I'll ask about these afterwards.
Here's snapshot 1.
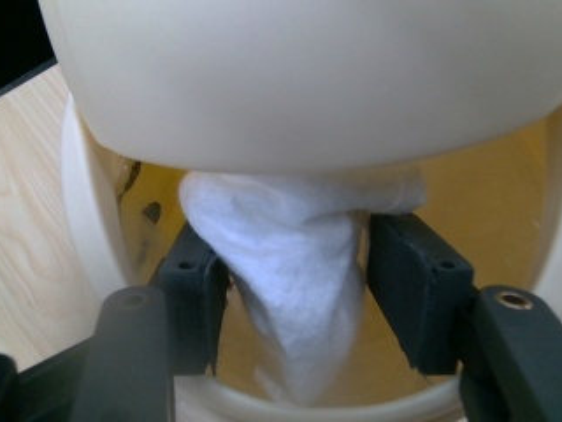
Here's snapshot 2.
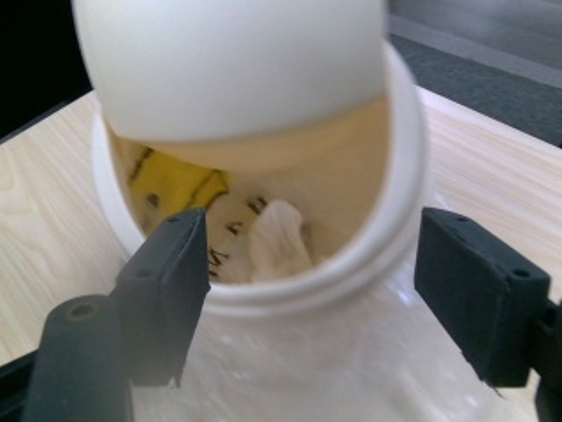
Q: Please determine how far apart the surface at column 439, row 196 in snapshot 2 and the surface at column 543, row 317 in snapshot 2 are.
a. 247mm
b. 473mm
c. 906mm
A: a
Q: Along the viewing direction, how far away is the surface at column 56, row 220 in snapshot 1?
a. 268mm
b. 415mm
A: a
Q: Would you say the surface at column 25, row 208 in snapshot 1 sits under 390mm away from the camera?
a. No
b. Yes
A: b
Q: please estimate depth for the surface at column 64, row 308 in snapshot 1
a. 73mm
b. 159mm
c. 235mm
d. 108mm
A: c
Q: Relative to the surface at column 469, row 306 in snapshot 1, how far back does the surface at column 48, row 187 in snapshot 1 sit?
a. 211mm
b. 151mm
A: a
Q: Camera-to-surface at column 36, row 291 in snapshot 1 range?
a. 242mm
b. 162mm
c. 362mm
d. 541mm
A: a
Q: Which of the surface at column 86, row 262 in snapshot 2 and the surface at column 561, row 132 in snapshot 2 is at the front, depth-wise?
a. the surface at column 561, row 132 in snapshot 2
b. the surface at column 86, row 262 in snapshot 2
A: b
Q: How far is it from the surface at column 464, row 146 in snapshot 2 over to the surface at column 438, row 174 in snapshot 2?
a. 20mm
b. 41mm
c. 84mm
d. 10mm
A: b
